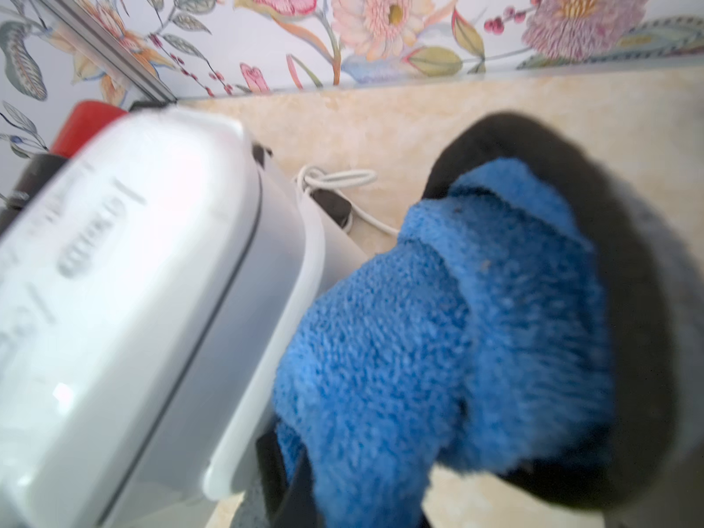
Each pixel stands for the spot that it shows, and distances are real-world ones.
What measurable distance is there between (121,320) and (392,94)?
393mm

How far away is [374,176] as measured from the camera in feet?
1.135

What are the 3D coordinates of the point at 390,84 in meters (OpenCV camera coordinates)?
(0.052, -0.230, 0.397)

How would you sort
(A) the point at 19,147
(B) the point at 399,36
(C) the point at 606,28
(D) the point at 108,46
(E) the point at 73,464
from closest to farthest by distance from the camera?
(E) the point at 73,464, (C) the point at 606,28, (B) the point at 399,36, (A) the point at 19,147, (D) the point at 108,46

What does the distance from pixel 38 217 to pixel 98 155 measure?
0.023 m

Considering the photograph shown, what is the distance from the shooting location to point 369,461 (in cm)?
5.8

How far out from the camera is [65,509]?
2.60 inches

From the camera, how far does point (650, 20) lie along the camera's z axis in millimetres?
262

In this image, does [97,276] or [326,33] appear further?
[326,33]

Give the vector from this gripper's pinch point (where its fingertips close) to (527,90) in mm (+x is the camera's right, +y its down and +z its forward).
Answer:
(185, -217, 210)

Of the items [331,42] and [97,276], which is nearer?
[97,276]

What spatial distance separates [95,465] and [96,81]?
2.371ft

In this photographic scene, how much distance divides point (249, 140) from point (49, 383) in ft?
0.252

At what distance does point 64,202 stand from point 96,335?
44 millimetres

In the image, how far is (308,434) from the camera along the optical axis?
0.065 meters

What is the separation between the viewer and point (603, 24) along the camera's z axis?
0.901 feet

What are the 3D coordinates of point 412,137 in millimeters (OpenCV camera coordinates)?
(70, -139, 345)

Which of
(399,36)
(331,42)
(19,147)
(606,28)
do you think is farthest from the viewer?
(19,147)

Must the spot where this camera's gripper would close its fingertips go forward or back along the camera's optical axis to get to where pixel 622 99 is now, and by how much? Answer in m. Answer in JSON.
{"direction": "forward", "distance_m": 0.172}

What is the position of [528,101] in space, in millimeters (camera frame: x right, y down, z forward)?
(182, -157, 303)

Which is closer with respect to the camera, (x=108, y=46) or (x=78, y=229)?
(x=78, y=229)

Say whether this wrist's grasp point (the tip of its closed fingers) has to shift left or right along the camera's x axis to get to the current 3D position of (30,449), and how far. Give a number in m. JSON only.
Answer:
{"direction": "left", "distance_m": 0.067}

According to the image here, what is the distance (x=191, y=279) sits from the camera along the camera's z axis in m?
0.070

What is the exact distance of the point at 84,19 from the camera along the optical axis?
479 mm

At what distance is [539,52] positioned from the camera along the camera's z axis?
31.4 cm

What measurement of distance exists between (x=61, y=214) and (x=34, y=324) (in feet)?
0.098

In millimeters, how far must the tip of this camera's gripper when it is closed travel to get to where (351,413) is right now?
40
